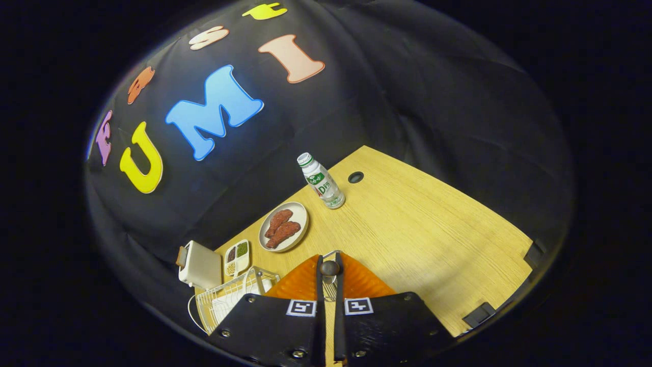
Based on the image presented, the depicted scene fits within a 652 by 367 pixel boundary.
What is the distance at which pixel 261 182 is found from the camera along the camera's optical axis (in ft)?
2.066

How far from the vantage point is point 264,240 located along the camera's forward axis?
492 millimetres

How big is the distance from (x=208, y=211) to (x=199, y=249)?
0.648 ft

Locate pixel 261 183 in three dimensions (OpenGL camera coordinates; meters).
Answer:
(-0.281, 0.032, -0.630)

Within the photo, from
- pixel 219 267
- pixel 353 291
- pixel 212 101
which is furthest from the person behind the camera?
pixel 219 267

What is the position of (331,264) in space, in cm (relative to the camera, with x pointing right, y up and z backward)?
(0.0, -6.2, -11.1)

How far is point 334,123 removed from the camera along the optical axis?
62.9 centimetres

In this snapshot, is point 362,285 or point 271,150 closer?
point 362,285

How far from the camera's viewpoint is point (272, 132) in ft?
1.833

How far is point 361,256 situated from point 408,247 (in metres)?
0.101

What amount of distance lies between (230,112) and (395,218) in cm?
65.0

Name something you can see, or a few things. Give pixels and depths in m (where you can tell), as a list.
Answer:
- orange plate (301, 283): 0.092 m
- spoon (329, 273): 0.106 m
- dish rack (227, 301)

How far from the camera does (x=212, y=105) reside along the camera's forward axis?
0.411 meters

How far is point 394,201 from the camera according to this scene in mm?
388

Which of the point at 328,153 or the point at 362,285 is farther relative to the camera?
the point at 328,153

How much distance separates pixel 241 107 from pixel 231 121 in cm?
6.8

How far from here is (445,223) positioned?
277 millimetres

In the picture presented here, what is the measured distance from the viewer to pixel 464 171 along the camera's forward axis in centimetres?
47.0
